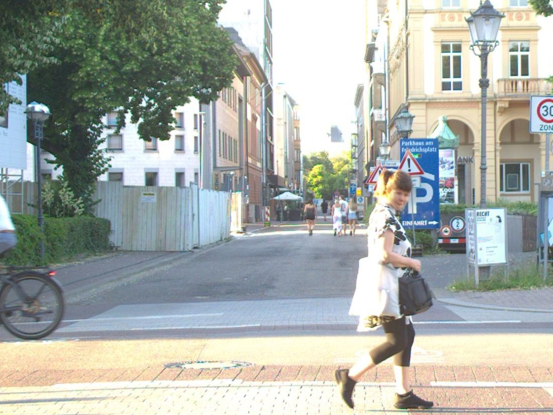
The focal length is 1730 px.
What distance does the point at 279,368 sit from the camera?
14843mm

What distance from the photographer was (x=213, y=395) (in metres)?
13.1

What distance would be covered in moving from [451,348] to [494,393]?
123 inches

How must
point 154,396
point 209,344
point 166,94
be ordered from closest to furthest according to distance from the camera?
1. point 154,396
2. point 209,344
3. point 166,94

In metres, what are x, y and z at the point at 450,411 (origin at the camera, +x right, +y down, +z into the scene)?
(1.22, 1.42, 12.10)

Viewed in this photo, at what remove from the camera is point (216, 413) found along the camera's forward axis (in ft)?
39.6

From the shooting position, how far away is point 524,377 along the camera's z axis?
1420cm

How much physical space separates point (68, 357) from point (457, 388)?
4.13 meters

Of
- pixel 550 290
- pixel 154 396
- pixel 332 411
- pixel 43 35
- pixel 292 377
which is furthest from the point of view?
pixel 43 35

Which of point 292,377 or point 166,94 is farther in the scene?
point 166,94

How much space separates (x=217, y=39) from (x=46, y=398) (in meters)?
37.7

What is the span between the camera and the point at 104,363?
15.5 m

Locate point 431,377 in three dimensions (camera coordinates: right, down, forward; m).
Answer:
(1.28, 1.39, 14.24)

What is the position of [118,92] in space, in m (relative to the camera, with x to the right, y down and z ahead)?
(-4.32, -3.12, 47.52)

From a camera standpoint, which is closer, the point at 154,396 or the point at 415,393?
the point at 415,393

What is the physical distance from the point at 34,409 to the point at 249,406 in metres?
1.57

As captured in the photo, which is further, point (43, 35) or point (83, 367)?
point (43, 35)

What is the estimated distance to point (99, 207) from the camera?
51.6m

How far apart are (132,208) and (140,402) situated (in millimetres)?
41440

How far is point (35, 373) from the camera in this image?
14802 millimetres

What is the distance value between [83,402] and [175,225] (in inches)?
1619

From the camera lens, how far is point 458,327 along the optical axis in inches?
751

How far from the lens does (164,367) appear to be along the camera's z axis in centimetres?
1505
